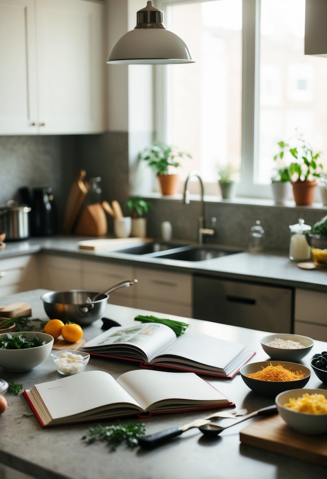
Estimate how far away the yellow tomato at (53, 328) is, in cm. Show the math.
Endpoints: (59, 320), (49, 335)
Actual size ≈ 6.0 cm
Size in the image = √((59 - 49)² + (335 - 320)²) = 18 px
Focal length ≈ 600 px
Depth = focal length × actual size / size in the image = 600 × 6.0 / 18 = 200.0 cm
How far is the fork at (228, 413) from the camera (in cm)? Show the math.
Endpoints: (204, 418), (247, 412)
Actual size ≈ 10.5 cm
Size in the image = √((247 - 204)² + (418 - 412)²) = 43 px
Depth = focal length × actual size / size in the image = 600 × 10.5 / 43 = 146.5 cm
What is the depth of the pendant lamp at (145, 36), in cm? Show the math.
Endpoints: (106, 60), (193, 60)
Actual size ≈ 28.1 cm
Size in the image = 193 - 106 = 87 px
Depth = focal length × actual size / size in the image = 600 × 28.1 / 87 = 193.8 cm
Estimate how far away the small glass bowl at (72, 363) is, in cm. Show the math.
Endpoints: (51, 358), (89, 356)
Actual size ≈ 11.1 cm
Size in the image = √((89 - 51)² + (358 - 356)²) = 38 px
Depth = focal length × actual size / size in the image = 600 × 11.1 / 38 = 175.3 cm
